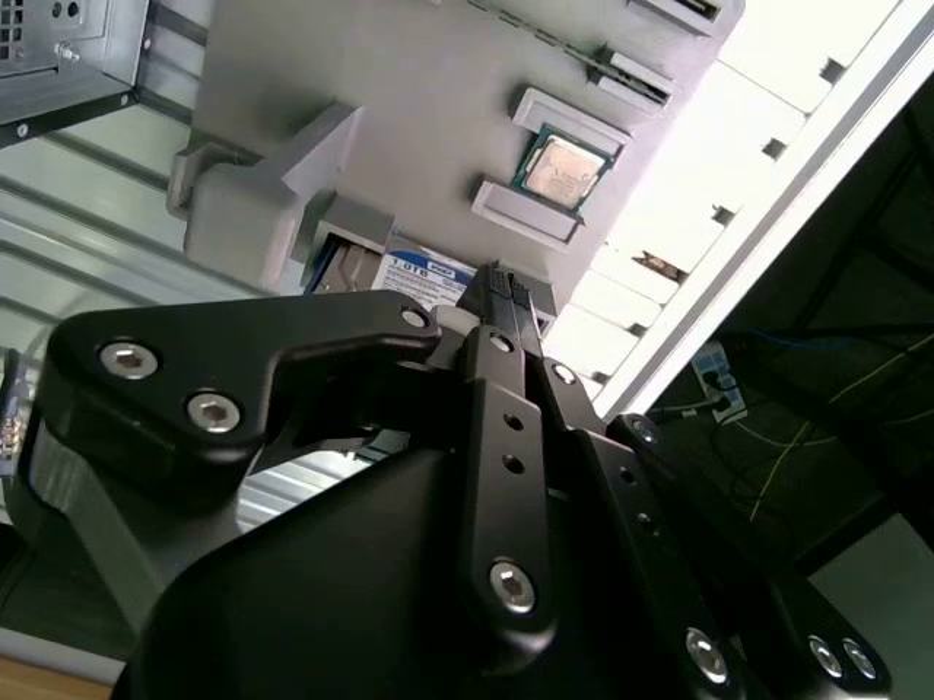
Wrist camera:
Tell me the width of the processor chip at (562, 171) in the real world. [centimeters] No need to be exact. Return JSON.
=> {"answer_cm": 4}
How far is the processor chip at (562, 171) from where the picture was taken? [centimeters] No need to be exact. Return JSON.
=> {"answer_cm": 28}
